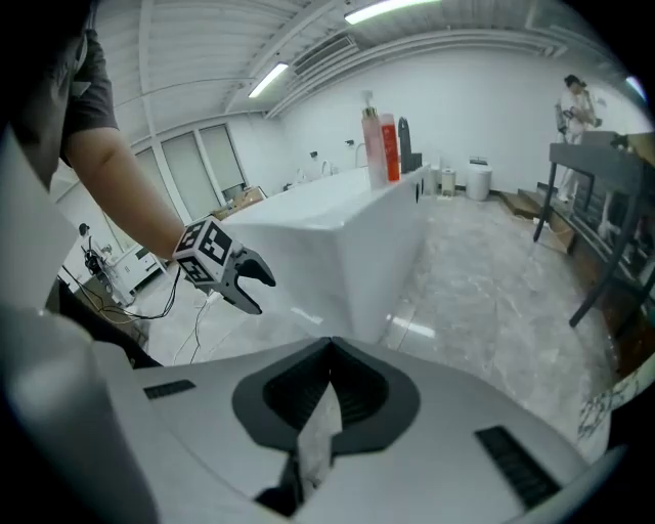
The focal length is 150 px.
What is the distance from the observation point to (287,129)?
3.575 meters

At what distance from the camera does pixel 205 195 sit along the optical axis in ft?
9.727

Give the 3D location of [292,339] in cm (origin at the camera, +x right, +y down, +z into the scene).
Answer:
(-18.8, 38.2, 71.0)

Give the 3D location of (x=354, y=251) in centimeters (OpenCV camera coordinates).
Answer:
(4.6, -2.1, 28.2)

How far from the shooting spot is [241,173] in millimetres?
3421

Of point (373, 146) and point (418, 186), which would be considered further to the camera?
point (418, 186)

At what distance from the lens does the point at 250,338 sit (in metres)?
0.755

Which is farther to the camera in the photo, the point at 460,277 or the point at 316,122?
the point at 316,122

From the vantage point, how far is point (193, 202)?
2815 mm

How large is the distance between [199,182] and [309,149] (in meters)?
2.935

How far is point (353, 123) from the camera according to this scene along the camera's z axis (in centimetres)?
259.4

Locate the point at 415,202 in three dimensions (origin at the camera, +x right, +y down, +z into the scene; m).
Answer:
(0.411, -0.292, 0.664)

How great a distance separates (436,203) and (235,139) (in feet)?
15.219

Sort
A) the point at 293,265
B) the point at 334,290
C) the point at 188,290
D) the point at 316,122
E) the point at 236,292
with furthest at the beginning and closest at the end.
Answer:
the point at 316,122 → the point at 188,290 → the point at 293,265 → the point at 334,290 → the point at 236,292

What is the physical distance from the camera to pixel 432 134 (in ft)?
6.187

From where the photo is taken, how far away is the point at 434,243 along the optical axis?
1068 mm

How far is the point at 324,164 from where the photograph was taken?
10.770 feet

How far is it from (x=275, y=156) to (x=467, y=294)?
512.8 centimetres

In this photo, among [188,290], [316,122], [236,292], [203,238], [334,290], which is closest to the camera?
[203,238]

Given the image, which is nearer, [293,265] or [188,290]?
[293,265]

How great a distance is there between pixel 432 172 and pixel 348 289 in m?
2.620

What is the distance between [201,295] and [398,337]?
1.666 metres

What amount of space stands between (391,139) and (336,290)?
476mm
